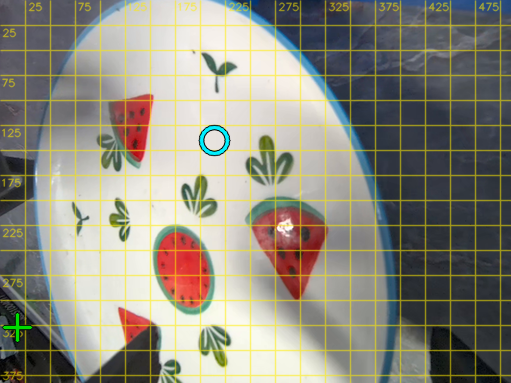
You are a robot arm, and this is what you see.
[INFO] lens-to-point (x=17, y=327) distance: 0.259 m
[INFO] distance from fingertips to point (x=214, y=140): 0.078 m
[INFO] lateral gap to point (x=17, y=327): 0.237 m left
